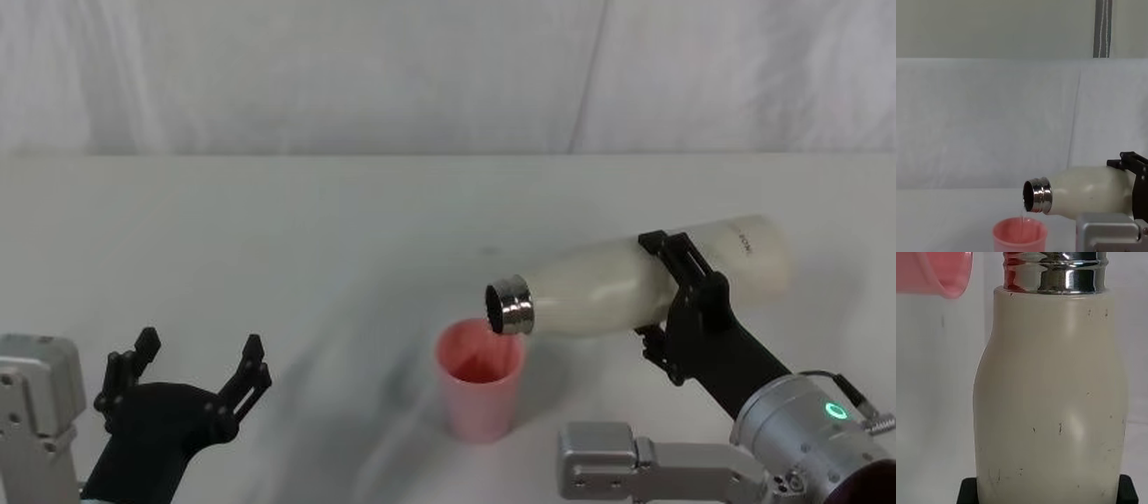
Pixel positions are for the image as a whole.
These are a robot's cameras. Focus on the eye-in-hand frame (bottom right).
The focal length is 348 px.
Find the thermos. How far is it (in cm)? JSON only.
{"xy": [1050, 422], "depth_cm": 13.0}
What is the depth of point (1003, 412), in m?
0.136
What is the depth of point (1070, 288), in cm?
12.4
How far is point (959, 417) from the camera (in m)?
0.405
